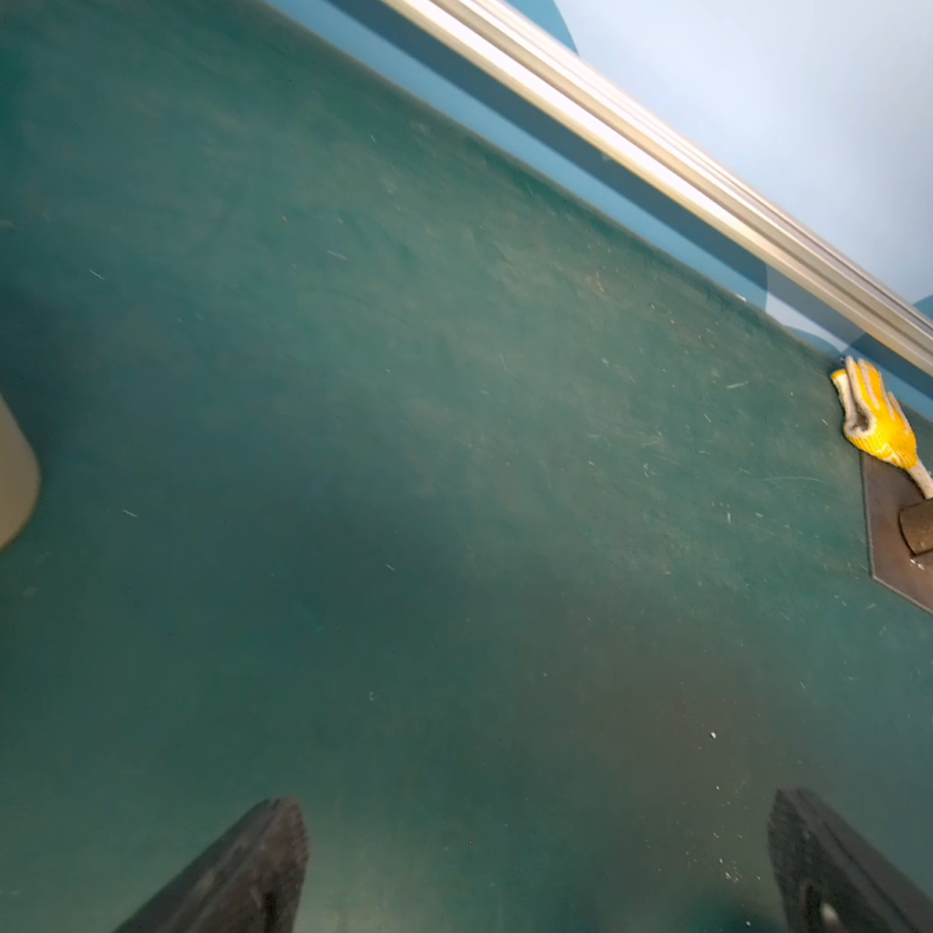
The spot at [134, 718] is 0.0 cm above the floor.
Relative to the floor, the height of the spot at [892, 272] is 8.7 cm.
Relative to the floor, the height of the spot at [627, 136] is 7.0 cm.
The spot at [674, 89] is 9.4 cm above the floor.
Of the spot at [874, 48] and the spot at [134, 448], the spot at [874, 48] is higher.
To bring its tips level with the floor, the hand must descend 18.7 cm.
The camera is 28.3 cm above the floor.
